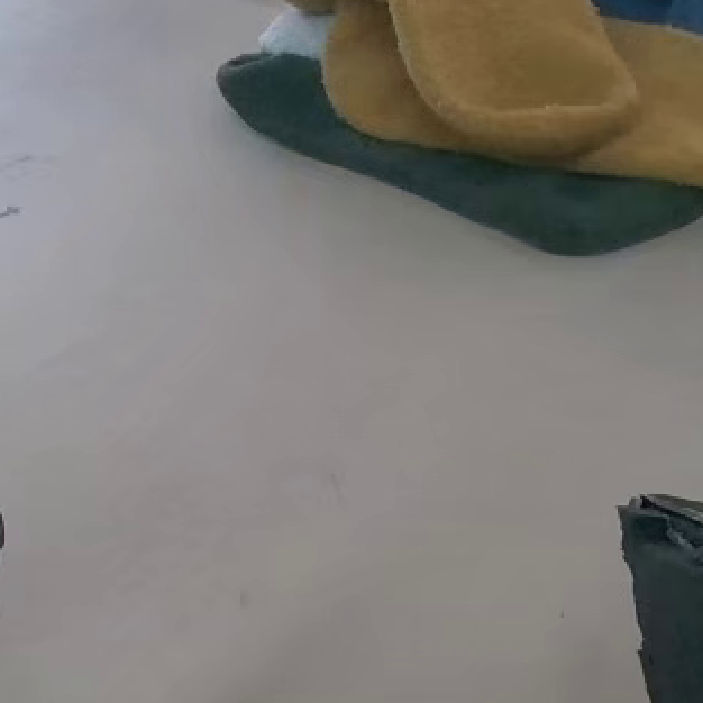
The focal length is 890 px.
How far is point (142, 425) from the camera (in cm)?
22.2
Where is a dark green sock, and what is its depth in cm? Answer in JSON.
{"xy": [558, 212], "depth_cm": 25.7}
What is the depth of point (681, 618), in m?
0.085
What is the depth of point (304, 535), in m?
0.191
